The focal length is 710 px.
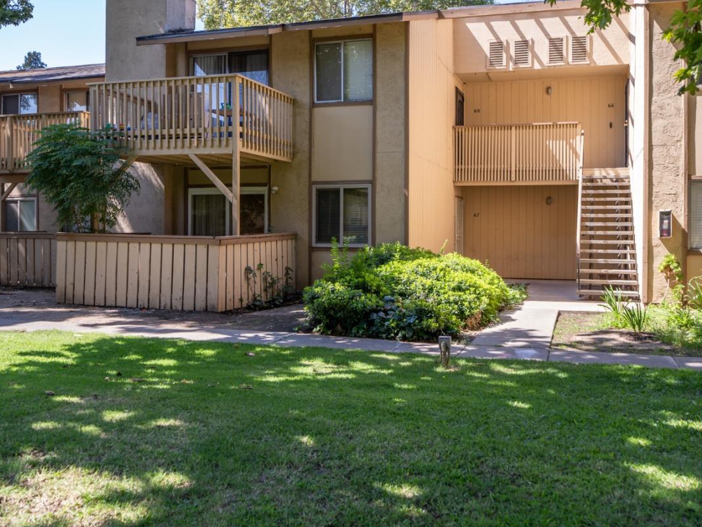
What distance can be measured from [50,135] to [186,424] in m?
10.2

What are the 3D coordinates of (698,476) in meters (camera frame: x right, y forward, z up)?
(2.05, 4.30, -1.25)

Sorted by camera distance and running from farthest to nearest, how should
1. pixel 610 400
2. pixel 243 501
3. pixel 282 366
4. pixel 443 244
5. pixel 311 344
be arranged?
pixel 443 244 → pixel 311 344 → pixel 282 366 → pixel 610 400 → pixel 243 501

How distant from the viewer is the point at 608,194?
16.5 metres

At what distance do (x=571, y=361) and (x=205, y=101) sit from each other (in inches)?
363

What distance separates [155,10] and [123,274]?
6996 mm

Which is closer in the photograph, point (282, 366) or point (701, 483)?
point (701, 483)

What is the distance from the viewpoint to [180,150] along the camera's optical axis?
43.5 feet

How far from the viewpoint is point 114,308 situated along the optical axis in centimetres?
1266

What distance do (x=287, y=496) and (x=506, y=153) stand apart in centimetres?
1473

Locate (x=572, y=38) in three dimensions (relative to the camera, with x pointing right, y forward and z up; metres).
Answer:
(5.15, 16.65, 5.24)

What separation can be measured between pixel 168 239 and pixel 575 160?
32.3ft

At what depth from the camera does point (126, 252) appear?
12.9 m

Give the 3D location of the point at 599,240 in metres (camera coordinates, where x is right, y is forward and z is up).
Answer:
(5.36, 15.54, 0.50)

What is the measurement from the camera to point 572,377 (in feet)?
23.0

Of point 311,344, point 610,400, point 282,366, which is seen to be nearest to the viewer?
point 610,400

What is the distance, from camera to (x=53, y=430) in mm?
4815

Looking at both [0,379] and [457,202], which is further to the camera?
[457,202]

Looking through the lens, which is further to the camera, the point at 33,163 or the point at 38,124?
the point at 38,124

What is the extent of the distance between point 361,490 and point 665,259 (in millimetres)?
11140

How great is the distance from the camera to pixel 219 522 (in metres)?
3.59

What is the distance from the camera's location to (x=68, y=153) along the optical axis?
42.9ft

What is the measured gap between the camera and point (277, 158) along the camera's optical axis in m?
14.5
